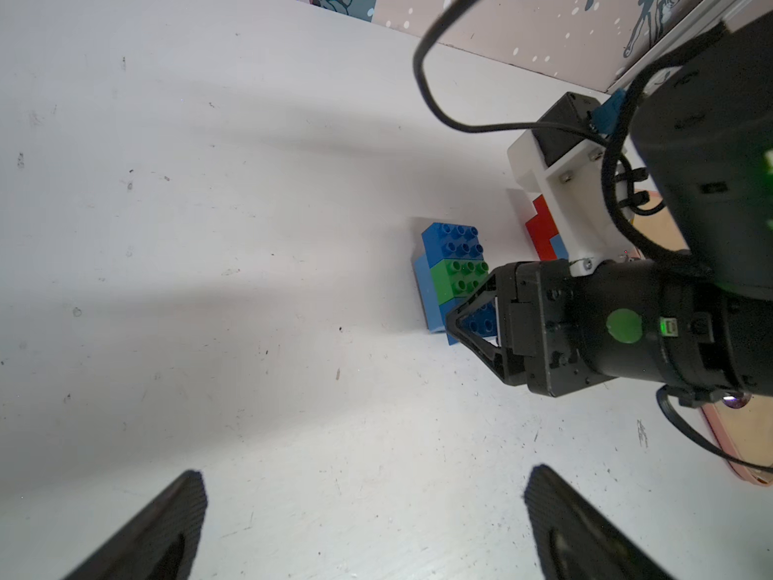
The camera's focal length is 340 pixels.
- how much further forward from the fingertips to the light blue brick @ 427,295
Use centimeters. Tell me briefly.
- Something like 19.8cm.
- How far is the light blue brick @ 427,295 displaced sideways from the gripper fingers (centimeters)? Tell me briefly.
- About 5.7cm to the right.
